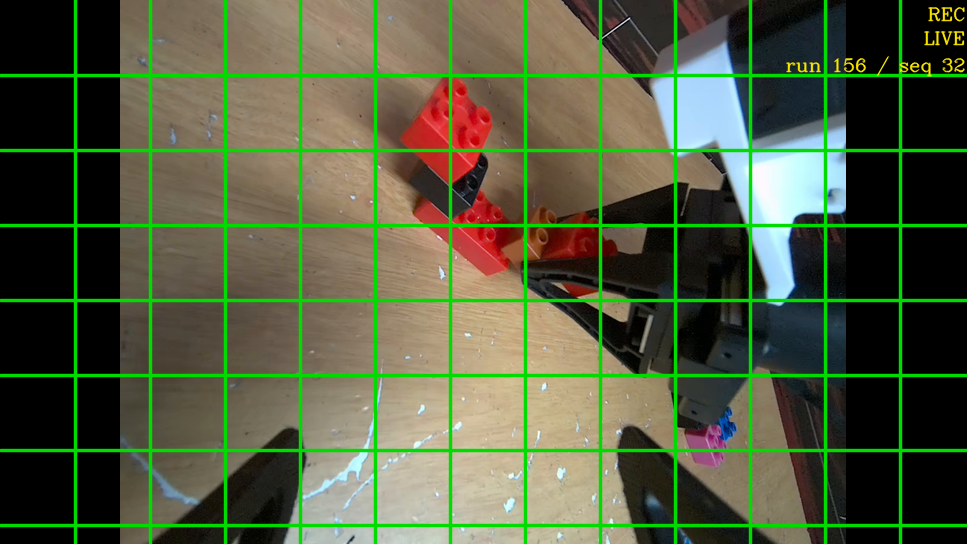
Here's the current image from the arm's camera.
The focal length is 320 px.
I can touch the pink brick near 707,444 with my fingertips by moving 10.1 inches right, 8.5 inches down and 5.9 inches forward.
